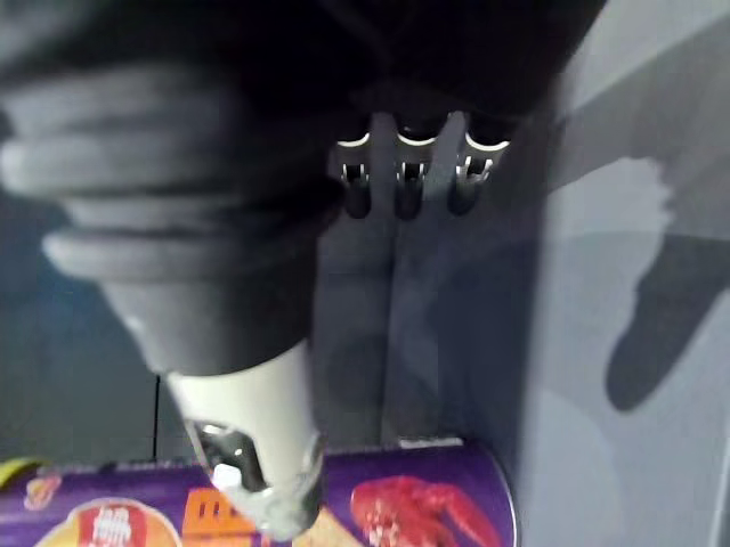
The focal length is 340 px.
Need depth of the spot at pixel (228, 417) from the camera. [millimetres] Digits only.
70

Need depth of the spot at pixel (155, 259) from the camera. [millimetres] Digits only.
52

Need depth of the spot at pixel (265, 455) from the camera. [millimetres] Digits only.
77

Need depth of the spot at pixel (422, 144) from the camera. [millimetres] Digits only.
123

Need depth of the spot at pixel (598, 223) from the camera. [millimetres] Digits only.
138

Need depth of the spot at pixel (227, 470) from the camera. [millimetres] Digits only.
78

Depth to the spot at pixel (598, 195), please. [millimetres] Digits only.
138

